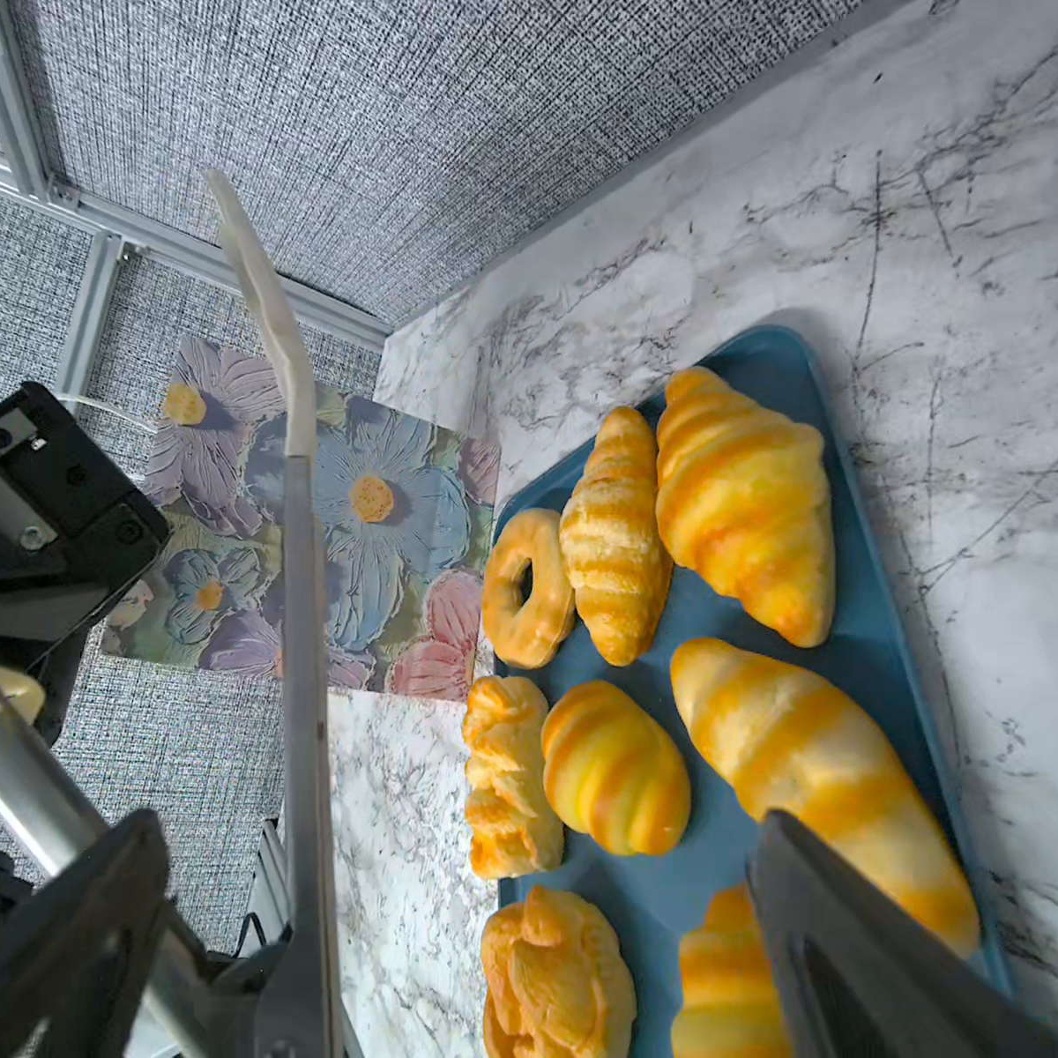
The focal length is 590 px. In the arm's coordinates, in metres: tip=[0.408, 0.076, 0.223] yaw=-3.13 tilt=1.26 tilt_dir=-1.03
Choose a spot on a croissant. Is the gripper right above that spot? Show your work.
Croissant: at (745, 487)
Spot straight below the gripper: (997, 846)
Offset right in the image: about -0.027 m
Offset up in the image: about 0.126 m
Image right, in the arm's axes = (cos(yaw), sin(yaw)) = (cos(-3.13), sin(-3.13)) = (-1.000, -0.012)
Image up, in the arm's axes = (-sin(yaw), cos(yaw)) = (0.012, -1.000)
Move = offset right * image right + offset up * image up = -0.027 * (-1.000, -0.012) + 0.126 * (0.012, -1.000) = (0.029, -0.126) m
Target = tip + move = (0.408, 0.076) + (0.029, -0.126) = (0.437, -0.050) m
Distance to move = sqrt(0.029^2 + (-0.126)^2) = 0.129 m
Lined up (within 0.02 m)? 0.129 >= 0.02, so no
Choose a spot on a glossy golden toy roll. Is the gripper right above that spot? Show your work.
Glossy golden toy roll: at (615, 780)
Spot straight below the gripper: (997, 846)
Offset right in the image: about -0.129 m
Offset up in the image: about 0.027 m
Image right, in the arm's axes = (cos(yaw), sin(yaw)) = (cos(-3.13), sin(-3.13)) = (-1.000, -0.012)
Image up, in the arm's axes = (-sin(yaw), cos(yaw)) = (0.012, -1.000)
Move = offset right * image right + offset up * image up = -0.129 * (-1.000, -0.012) + 0.027 * (0.012, -1.000) = (0.129, -0.025) m
Target = tip + move = (0.408, 0.076) + (0.129, -0.025) = (0.537, 0.051) m
Distance to move = sqrt(0.129^2 + (-0.025)^2) = 0.131 m
Lined up (within 0.02 m)? 0.131 >= 0.02, so no
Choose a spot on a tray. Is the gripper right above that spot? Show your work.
Tray: at (651, 894)
Spot straight below the gripper: (997, 846)
Offset right in the image: about -0.151 m
Offset up in the image: about -0.018 m
Image right, in the arm's axes = (cos(yaw), sin(yaw)) = (cos(-3.13), sin(-3.13)) = (-1.000, -0.012)
Image up, in the arm's axes = (-sin(yaw), cos(yaw)) = (0.012, -1.000)
Move = offset right * image right + offset up * image up = -0.151 * (-1.000, -0.012) + (-0.018) * (0.012, -1.000) = (0.151, 0.020) m
Target = tip + move = (0.408, 0.076) + (0.151, 0.020) = (0.559, 0.096) m
Distance to move = sqrt(0.151^2 + 0.020^2) = 0.152 m
Lined up (within 0.02 m)? 0.152 >= 0.02, so no
